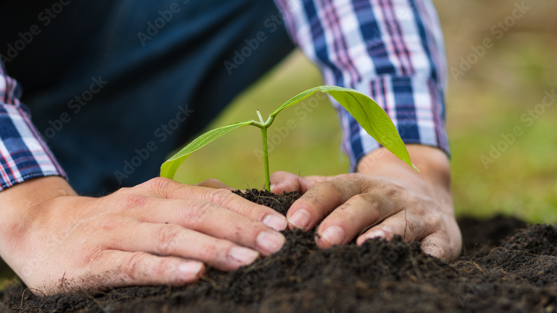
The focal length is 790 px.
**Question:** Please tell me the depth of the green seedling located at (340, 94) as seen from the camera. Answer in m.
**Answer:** 0.431

